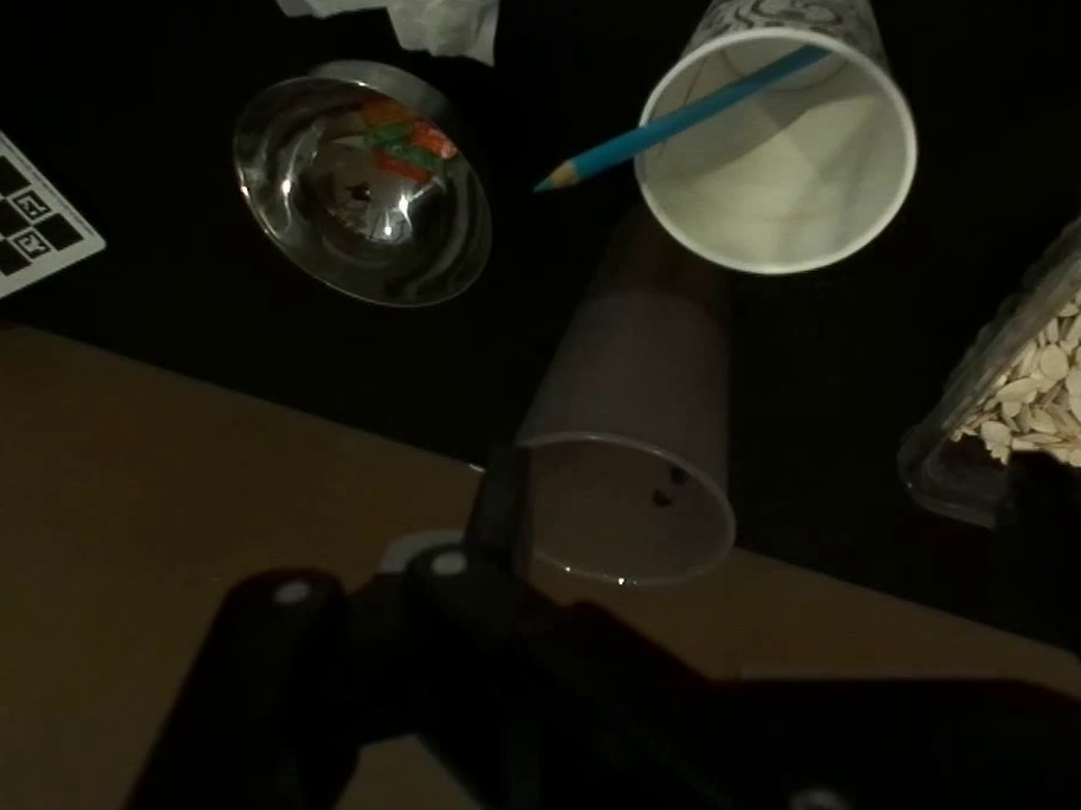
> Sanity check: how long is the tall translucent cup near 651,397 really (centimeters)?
16.4 centimeters
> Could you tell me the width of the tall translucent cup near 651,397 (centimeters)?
8.1 centimeters
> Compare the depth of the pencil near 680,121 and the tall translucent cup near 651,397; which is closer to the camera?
the pencil
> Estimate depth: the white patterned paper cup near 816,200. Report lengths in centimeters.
31.6 centimeters
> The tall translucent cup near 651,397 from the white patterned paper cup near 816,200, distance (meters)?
0.094 meters
